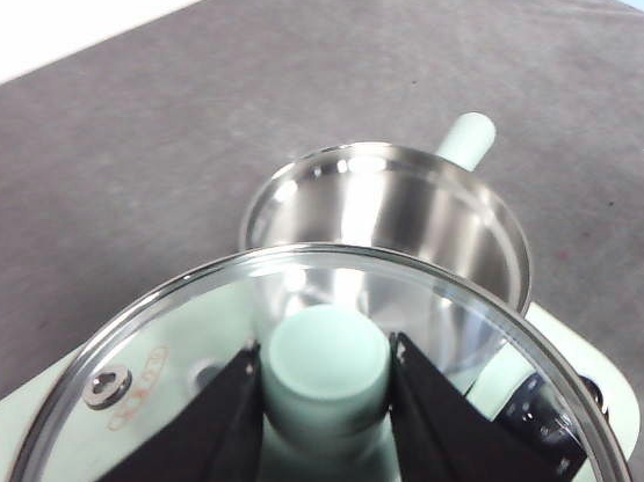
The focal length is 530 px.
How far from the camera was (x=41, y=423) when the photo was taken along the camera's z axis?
0.480ft

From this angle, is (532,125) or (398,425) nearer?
(398,425)

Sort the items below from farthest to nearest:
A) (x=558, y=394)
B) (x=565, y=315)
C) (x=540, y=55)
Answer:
(x=540, y=55) > (x=565, y=315) > (x=558, y=394)

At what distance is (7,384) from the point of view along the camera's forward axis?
36.9 centimetres

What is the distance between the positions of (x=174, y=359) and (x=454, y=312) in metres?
0.09

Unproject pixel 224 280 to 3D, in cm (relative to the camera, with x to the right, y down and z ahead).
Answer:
(-3.3, 1.4, 18.2)

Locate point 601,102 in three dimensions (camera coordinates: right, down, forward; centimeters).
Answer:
(31.8, -15.8, 59.6)

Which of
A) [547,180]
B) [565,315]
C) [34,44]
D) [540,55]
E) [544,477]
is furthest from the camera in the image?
[540,55]

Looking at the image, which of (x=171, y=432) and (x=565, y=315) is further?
(x=565, y=315)

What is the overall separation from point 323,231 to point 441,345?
0.516ft

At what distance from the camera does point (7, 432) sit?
0.873ft

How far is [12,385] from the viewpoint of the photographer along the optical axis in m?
0.37

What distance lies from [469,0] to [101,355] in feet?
2.34

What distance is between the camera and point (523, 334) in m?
0.17

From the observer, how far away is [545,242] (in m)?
0.47

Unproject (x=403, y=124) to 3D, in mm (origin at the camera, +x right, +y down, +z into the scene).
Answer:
(86, -124, 556)

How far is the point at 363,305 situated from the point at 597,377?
23.4cm

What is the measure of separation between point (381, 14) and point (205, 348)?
0.62 m

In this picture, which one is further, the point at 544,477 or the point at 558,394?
the point at 558,394

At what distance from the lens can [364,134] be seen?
54.3cm

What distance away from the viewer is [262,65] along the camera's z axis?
1.970 ft

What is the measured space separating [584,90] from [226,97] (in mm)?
408

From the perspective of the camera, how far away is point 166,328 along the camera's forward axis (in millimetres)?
169
